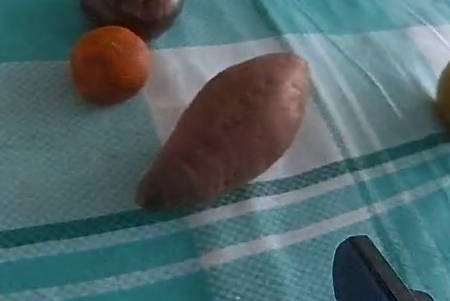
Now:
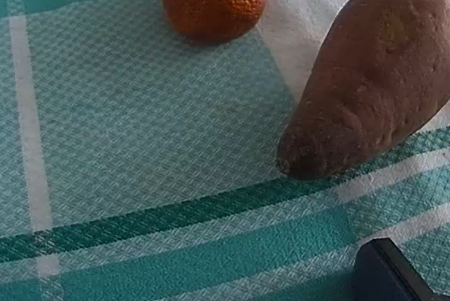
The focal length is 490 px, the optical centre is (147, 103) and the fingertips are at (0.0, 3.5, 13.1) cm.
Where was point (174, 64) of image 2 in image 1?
[76, 118]
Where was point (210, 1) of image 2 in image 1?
[103, 75]
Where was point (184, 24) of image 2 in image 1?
[84, 90]
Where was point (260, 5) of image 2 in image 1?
[143, 78]
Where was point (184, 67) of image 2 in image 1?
[83, 121]
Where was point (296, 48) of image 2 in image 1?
[169, 110]
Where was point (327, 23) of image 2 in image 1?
[194, 94]
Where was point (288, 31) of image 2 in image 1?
[166, 96]
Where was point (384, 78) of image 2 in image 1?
[218, 145]
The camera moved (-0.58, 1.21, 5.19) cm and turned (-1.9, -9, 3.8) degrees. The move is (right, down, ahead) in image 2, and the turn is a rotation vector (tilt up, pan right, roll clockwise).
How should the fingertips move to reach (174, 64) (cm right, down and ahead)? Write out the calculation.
Same point in image 1: (76, 118)
Lens distortion: small
With the camera's turn undone = (76, 118) rotated by (1.9, 9, -3.8) degrees = (154, 104)
Shift in y = 104 - 64 = 40 px
Pixels from centre = 104 - 103 = 1 px
Depth = (focal length * move down - pixels from centre * move ahead) / shift = (490 * 1.21 - 1 * 5.19) / 40 = (592.9 - 5.19) / 40 = 587.71 / 40 = 14.7 cm
Right of the camera = (x - centre x) * depth / focal length = (174 - 147) * 14.7 / 490 = 0.8 cm
Down from the camera = (y - centre y) * depth / focal length = (64 - 103) * 14.7 / 490 = -1.2 cm
From the fingertips = (right, down, depth) - fingertips = (0.8, -1.2, 14.7) - (0.0, 3.5, 13.1) = (0.8, -4.7, 1.6) cm
Between the fingers? no
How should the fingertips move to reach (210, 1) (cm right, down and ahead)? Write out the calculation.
Same point in image 1: (103, 75)
Lens distortion: small
With the camera's turn undone = (103, 75) rotated by (1.9, 9, -3.8) degrees = (178, 59)
Shift in y = 59 - 1 = 58 px
Pixels from centre = 59 - 103 = -44 px
Depth = (focal length * move down - pixels from centre * move ahead) / shift = (490 * 1.21 - (-44) * 5.19) / 58 = (592.9 - (-228.36)) / 58 = 821.26 / 58 = 14.2 cm
Right of the camera = (x - centre x) * depth / focal length = (210 - 147) * 14.2 / 490 = 1.8 cm
Down from the camera = (y - centre y) * depth / focal length = (1 - 103) * 14.2 / 490 = -3.0 cm
From the fingertips = (right, down, depth) - fingertips = (1.8, -3.0, 14.2) - (0.0, 3.5, 13.1) = (1.8, -6.5, 1.1) cm
Between the fingers? no
